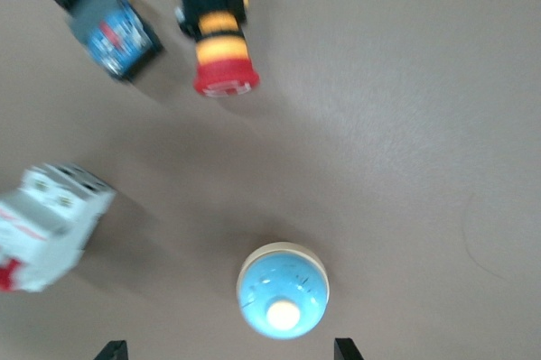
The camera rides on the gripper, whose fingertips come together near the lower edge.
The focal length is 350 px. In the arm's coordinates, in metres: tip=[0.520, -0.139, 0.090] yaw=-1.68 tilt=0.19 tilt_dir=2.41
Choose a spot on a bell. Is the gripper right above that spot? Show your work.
Bell: at (283, 290)
Going straight down, the gripper lands at: (246, 286)
Gap right in the image ~ 0.023 m
Gap up in the image ~ 0.002 m
Image right, in the arm's axes = (cos(yaw), sin(yaw)) = (cos(-1.68), sin(-1.68)) = (-0.109, -0.994)
Image up, in the arm's axes = (-sin(yaw), cos(yaw)) = (0.994, -0.109)
Move = gap right * image right + gap up * image up = 0.023 * (-0.109, -0.994) + 0.002 * (0.994, -0.109) = (-0.001, -0.023) m
Target = tip + move = (0.520, -0.139) + (-0.001, -0.023) = (0.519, -0.162) m
Length of the move = sqrt((-0.001)**2 + (-0.023)**2) = 0.023 m
Lined up (within 0.02 m)? 0.023 >= 0.02, so no
